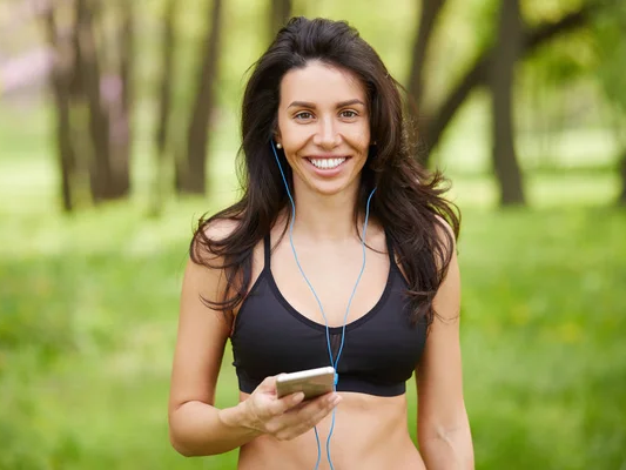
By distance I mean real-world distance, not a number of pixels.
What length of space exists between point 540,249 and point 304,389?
33.9 ft

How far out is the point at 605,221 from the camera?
15.6 m

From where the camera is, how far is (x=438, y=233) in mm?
3047

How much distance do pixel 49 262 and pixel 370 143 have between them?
8910 millimetres

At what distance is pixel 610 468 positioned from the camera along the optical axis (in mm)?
5838

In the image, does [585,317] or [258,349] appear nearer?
[258,349]

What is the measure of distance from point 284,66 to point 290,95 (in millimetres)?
101

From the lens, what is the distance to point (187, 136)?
79.5 ft

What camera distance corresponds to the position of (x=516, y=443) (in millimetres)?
6095

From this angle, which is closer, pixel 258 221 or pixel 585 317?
pixel 258 221

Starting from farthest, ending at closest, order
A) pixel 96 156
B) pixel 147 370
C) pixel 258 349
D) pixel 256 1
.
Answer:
pixel 256 1 → pixel 96 156 → pixel 147 370 → pixel 258 349

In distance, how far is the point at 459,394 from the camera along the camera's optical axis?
9.89ft

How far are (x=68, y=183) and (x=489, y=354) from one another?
1411cm

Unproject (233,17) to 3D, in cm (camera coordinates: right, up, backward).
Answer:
(-236, 644, -3090)

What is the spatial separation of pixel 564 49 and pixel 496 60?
304 inches

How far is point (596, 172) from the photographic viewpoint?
120 feet

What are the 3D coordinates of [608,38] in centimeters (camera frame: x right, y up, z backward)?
(422, 281, -1498)

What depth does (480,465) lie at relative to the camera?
5.76 m

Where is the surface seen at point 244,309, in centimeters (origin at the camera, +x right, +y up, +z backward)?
(-18, -20, -281)

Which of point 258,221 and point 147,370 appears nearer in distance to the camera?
point 258,221

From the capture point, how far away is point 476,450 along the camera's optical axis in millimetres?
5975

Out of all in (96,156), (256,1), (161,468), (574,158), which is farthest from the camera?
(574,158)

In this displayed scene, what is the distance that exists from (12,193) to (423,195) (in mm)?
31872
